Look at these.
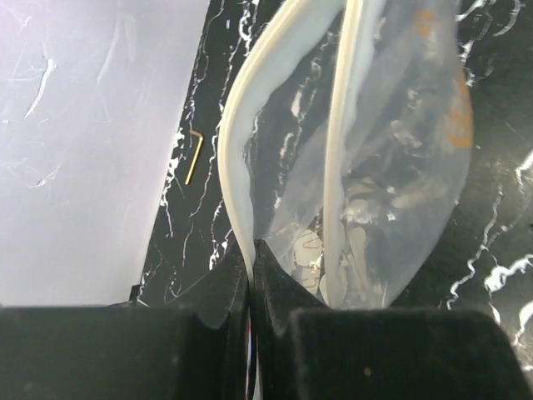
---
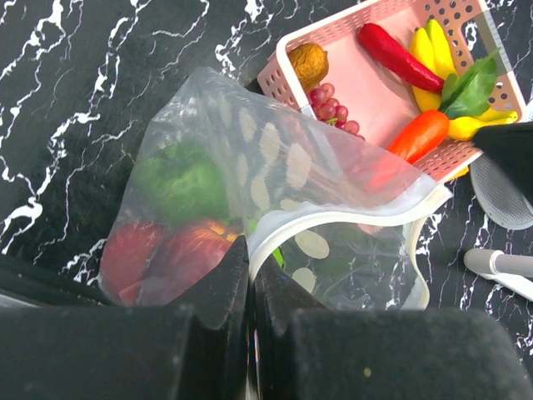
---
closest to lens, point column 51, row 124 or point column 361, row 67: Point column 51, row 124
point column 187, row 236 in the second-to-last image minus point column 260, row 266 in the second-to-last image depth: 12.3 inches
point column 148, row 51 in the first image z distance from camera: 16.2 inches
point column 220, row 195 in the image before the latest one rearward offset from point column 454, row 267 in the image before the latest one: 4.6 inches
